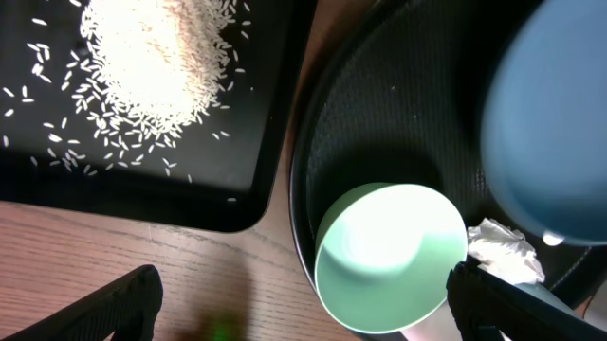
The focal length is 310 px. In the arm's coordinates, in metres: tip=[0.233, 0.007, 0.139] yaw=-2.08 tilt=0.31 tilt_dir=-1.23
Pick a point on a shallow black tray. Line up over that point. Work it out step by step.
Shallow black tray: at (220, 204)
Where the gripper would land: (267, 179)
Error right in the image ≈ -0.034 m
Error up in the image ≈ -0.023 m
Image right, in the arm's axes = (cos(yaw), sin(yaw)) = (cos(-2.08), sin(-2.08)) = (-0.487, -0.873)
Image up, in the arm's axes = (-sin(yaw), cos(yaw)) = (0.873, -0.487)
Move = error right · image right + error up · image up = -0.034 · (-0.487, -0.873) + (-0.023) · (0.873, -0.487) = (-0.004, 0.041) m
Target = tip + move = (0.233, 0.007) + (-0.004, 0.041) = (0.229, 0.048) m
Distance to move = √((-0.004)² + 0.041²) = 0.041 m
Already lined up (within 0.02 m)? 0.041 ≥ 0.02, so no
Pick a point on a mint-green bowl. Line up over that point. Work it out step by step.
Mint-green bowl: at (393, 240)
Where the gripper would land: (267, 179)
Error right in the image ≈ 0.111 m
Error up in the image ≈ -0.064 m
Image right, in the arm's axes = (cos(yaw), sin(yaw)) = (cos(-2.08), sin(-2.08)) = (-0.487, -0.873)
Image up, in the arm's axes = (-sin(yaw), cos(yaw)) = (0.873, -0.487)
Move = error right · image right + error up · image up = 0.111 · (-0.487, -0.873) + (-0.064) · (0.873, -0.487) = (-0.110, -0.066) m
Target = tip + move = (0.233, 0.007) + (-0.110, -0.066) = (0.123, -0.059) m
Distance to move = √((-0.110)² + (-0.066)²) = 0.128 m
Already lined up (within 0.02 m)? 0.128 ≥ 0.02, so no
